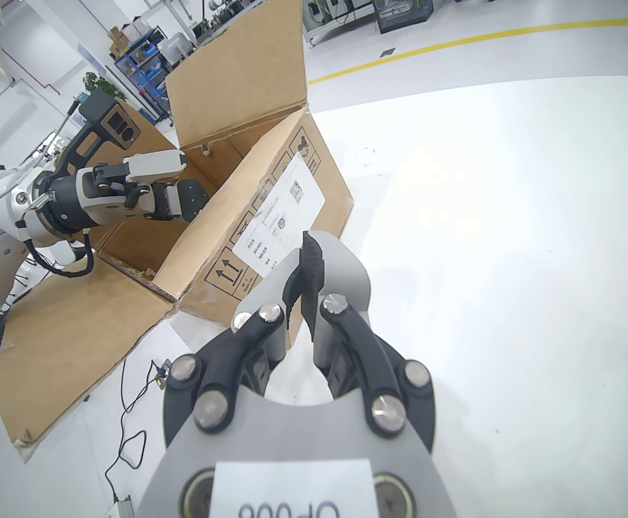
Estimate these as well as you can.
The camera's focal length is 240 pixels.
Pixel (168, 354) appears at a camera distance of 127.4 centimetres.
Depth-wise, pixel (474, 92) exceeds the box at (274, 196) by 12.1 centimetres.
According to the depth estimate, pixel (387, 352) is 7.4 centimetres from the camera.
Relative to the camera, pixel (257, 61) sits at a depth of 28.1 centimetres.
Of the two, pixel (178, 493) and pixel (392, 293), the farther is pixel (392, 293).
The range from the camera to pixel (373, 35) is 230.0 centimetres.
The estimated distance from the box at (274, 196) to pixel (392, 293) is 16.5 centimetres.
